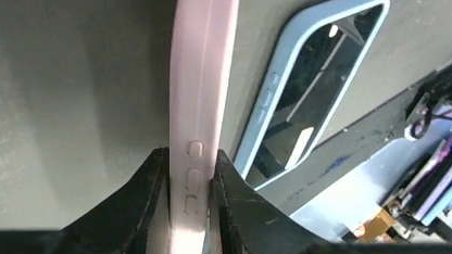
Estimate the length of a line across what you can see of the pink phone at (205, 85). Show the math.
Actual size ≈ 1.2 cm
Endpoints: (170, 81), (226, 88)
Apparent size = √((226 − 170)² + (88 − 81)²) = 56 px
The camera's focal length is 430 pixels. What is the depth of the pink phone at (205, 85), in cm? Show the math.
Depth = focal length × actual size ÷ apparent size = 430 × 1.2 ÷ 56 = 9.2 cm
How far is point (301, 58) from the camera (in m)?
0.213
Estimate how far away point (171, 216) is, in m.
0.120
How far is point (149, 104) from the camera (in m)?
0.181
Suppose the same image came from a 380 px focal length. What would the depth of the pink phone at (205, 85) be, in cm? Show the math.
Depth = focal length × actual size ÷ apparent size = 380 × 1.2 ÷ 56 = 8.1 cm
